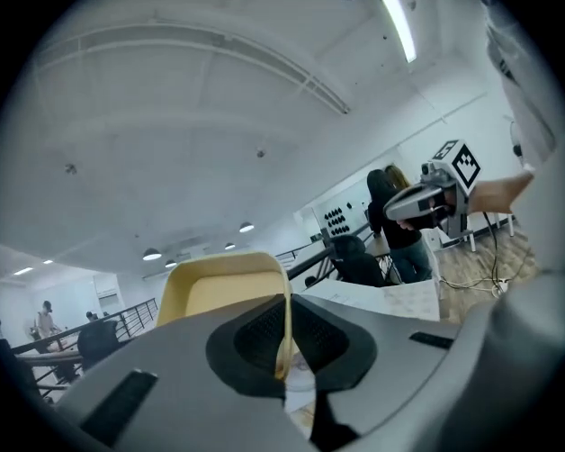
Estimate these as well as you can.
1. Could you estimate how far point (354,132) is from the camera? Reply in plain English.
From the lens, point (354,132) is about 2444 millimeters away.
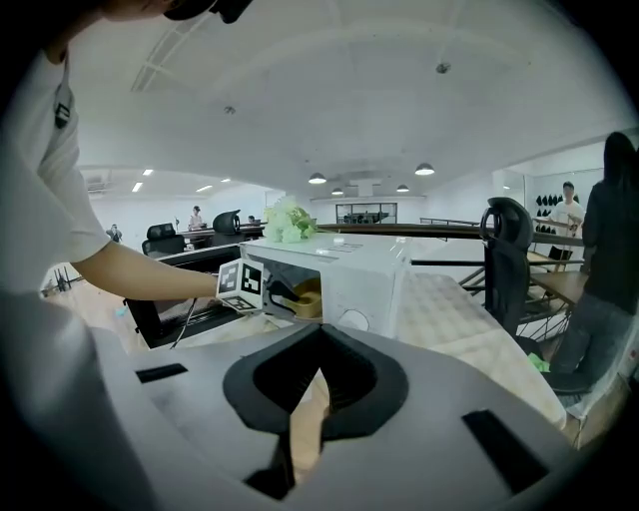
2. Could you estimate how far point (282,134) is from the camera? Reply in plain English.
From the lens, point (282,134) is about 3473 millimeters away.
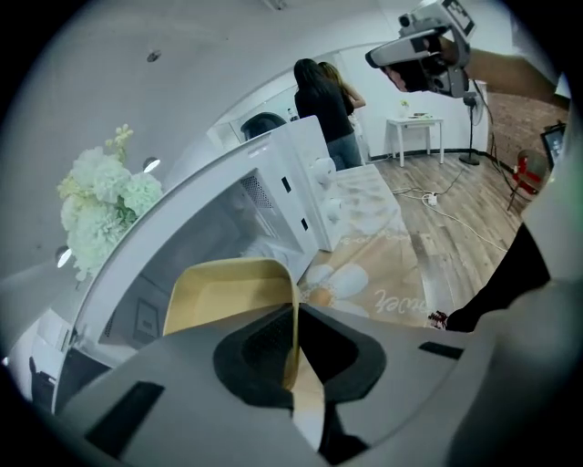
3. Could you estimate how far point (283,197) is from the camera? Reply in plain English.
From the lens, point (283,197) is about 236 millimeters away.
